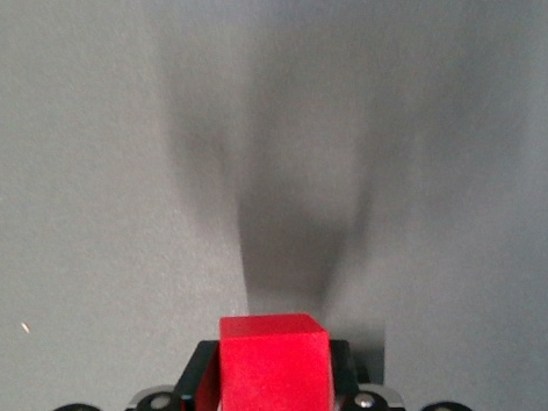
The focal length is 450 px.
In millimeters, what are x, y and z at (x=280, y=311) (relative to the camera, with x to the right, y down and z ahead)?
(3, 47, 197)

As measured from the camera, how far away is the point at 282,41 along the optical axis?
0.559ft

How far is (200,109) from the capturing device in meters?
0.18

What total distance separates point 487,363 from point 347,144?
0.12 meters

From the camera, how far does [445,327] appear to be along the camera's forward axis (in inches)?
7.84

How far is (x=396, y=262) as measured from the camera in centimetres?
19.2

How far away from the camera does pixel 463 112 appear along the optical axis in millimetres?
177

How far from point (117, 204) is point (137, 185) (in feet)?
0.04

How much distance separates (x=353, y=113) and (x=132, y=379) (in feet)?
0.50

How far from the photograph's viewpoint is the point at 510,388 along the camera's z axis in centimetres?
20.7

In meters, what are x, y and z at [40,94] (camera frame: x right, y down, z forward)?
(-0.089, -0.042, 0.175)

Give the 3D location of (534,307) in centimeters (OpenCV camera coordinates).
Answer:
(11.8, 4.6, 19.7)

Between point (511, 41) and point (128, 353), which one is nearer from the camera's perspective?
point (511, 41)

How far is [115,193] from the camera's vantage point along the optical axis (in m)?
0.18

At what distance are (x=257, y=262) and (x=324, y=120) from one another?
0.07m

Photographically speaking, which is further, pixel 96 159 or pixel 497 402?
pixel 497 402

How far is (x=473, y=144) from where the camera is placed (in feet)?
0.59

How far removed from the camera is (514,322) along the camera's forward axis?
198 millimetres

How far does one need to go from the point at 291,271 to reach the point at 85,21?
12.5cm

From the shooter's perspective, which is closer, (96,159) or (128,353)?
(96,159)

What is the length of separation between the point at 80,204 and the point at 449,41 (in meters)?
0.16
